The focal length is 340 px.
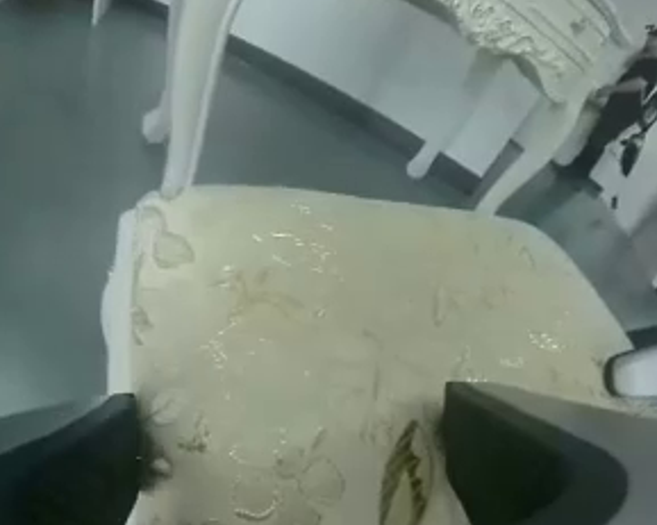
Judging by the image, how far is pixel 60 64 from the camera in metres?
0.933

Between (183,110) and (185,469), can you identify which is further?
(183,110)

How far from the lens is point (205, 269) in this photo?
103mm

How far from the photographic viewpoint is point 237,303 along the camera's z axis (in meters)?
0.100

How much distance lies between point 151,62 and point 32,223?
983mm

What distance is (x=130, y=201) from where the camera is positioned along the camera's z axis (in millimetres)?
716

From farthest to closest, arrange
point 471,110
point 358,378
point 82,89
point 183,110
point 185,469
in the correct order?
point 471,110, point 82,89, point 183,110, point 358,378, point 185,469

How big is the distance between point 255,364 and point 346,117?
158.6 centimetres

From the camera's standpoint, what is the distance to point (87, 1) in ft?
4.623

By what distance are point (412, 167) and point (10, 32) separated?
6.175ft

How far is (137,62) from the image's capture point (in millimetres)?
1145

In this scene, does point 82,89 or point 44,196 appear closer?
point 44,196

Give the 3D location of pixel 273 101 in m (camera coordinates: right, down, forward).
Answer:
(-0.223, -0.689, 1.359)

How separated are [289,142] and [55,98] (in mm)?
811

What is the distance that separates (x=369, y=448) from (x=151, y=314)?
7.2 cm

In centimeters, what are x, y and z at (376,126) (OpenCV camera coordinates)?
(22.5, -61.4, 149.2)

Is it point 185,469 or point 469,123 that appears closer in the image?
point 185,469

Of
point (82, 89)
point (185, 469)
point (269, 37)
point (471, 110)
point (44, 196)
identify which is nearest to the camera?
point (185, 469)

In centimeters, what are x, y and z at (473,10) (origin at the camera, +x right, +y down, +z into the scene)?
(26.2, -42.4, 48.9)

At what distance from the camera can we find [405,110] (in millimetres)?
1415

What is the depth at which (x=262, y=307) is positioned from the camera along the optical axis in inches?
3.97

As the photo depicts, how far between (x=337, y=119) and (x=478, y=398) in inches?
60.93

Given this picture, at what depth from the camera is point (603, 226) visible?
2.568 m
